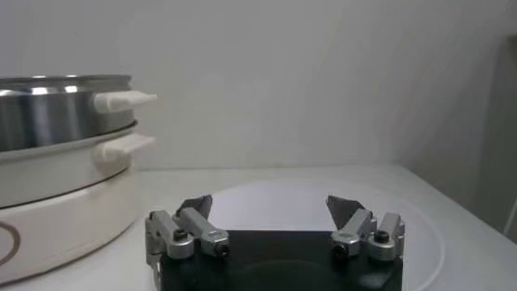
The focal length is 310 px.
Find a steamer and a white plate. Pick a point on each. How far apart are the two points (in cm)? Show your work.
Steamer: at (40, 181), depth ~ 32.0 cm
White plate: at (262, 201), depth ~ 48.5 cm
Difference across the image ~ 24.4 cm
Depth difference = 48.5 - 32.0 = 16.5 cm
Total distance = sqrt(difference across the image**2 + depth difference**2) = sqrt(24.4**2 + 16.5**2) = 29.5 cm
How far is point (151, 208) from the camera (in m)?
0.508
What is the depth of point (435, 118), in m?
0.657
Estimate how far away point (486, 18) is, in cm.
61.0
